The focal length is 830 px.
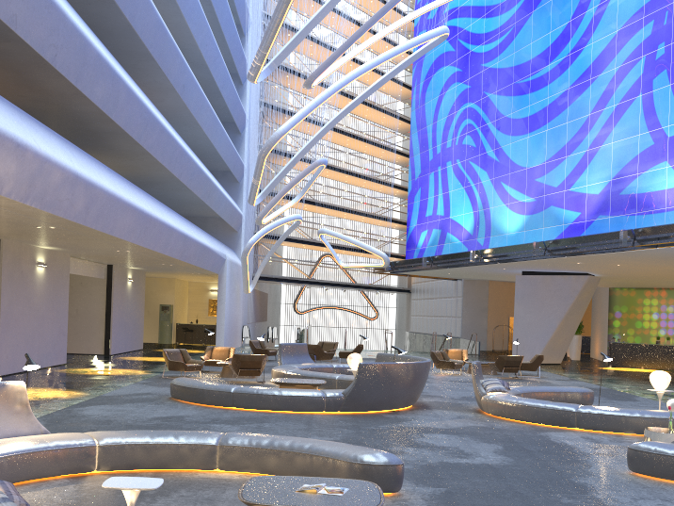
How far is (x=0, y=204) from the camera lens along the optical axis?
43.8 feet

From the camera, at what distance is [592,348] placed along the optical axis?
46421 millimetres

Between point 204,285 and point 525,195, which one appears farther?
point 204,285

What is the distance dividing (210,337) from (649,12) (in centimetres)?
2489

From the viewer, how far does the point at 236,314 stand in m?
41.2

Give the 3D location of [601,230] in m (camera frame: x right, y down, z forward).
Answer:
(9.16, -0.75, 29.66)

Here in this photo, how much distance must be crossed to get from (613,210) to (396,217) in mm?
34788

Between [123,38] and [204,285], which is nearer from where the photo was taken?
[123,38]

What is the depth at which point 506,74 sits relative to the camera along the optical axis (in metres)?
36.9

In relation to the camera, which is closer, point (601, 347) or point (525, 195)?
point (525, 195)

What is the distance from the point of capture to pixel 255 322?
171ft

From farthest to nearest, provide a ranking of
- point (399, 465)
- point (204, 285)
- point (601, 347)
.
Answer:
point (204, 285), point (601, 347), point (399, 465)

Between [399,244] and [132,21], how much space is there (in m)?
45.1

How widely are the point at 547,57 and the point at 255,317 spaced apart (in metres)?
25.1

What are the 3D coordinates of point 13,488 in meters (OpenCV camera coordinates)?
(-2.23, 1.62, 5.55)

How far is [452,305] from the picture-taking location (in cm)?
5296

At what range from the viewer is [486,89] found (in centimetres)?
3865

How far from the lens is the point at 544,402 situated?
15.1 m

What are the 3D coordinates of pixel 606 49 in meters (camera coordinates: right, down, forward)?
(9.36, -7.03, 30.18)

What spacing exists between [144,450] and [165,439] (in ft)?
0.87

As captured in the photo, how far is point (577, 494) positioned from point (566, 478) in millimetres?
930

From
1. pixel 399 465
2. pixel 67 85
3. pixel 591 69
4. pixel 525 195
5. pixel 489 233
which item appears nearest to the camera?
pixel 399 465

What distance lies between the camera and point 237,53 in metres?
40.2
